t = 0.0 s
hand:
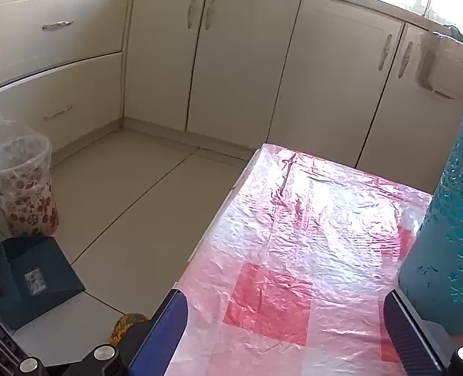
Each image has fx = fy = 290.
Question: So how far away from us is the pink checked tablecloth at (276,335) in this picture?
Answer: 6.6in.

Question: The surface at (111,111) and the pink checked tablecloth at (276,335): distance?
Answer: 54.1in.

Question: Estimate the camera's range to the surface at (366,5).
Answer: 31.7in.

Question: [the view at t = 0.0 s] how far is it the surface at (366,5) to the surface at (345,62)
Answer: 9.2in.

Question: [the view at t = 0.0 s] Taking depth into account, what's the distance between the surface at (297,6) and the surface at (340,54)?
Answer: 9.3in.

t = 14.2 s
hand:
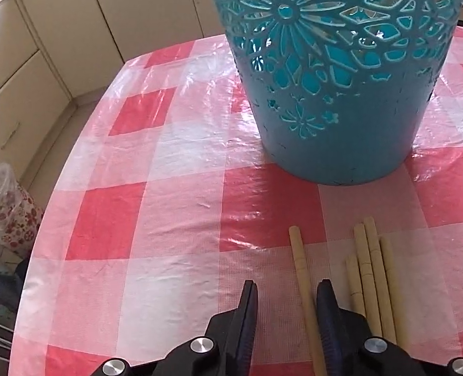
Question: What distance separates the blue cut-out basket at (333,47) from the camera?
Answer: 3.5in.

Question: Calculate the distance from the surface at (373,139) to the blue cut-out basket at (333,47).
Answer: 2.1in.

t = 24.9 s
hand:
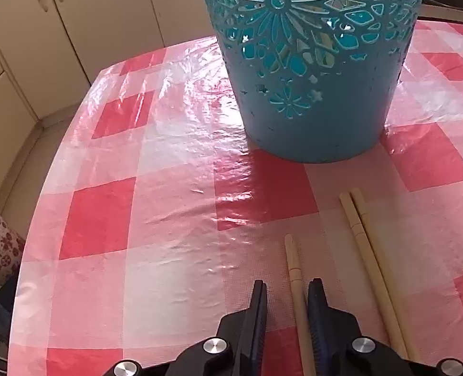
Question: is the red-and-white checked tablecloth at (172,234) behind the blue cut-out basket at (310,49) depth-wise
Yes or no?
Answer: Yes.

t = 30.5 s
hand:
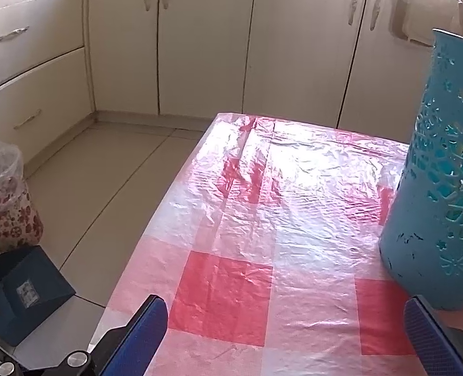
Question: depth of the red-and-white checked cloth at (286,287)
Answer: 6.7in.

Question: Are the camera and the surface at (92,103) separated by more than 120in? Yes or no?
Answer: No.

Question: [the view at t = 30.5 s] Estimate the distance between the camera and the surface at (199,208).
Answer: 8.6in.

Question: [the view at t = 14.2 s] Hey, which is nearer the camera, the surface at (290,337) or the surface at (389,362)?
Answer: The surface at (389,362).

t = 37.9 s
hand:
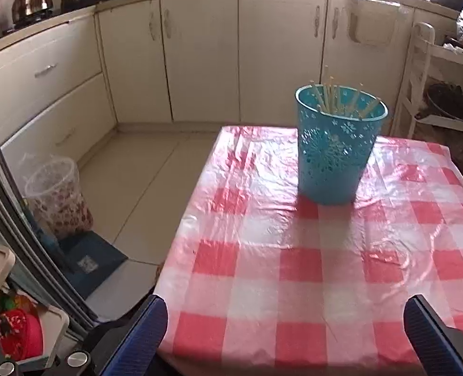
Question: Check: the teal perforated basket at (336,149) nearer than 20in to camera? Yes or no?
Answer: Yes.

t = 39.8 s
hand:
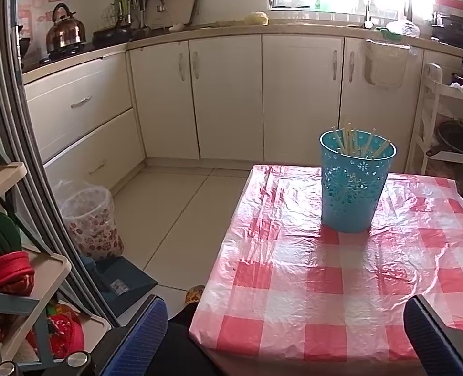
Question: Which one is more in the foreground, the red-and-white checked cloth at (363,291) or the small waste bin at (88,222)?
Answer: The red-and-white checked cloth.

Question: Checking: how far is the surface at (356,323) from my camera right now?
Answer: 13.3in.

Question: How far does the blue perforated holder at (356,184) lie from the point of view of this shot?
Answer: 17.6in.

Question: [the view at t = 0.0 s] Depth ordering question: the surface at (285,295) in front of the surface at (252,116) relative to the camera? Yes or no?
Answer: Yes.

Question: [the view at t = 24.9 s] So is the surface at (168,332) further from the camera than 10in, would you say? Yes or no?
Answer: No.

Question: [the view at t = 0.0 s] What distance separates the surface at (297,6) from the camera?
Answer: 35.3in.

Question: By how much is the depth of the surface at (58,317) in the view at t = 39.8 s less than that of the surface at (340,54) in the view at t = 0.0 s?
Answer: 19.4in.

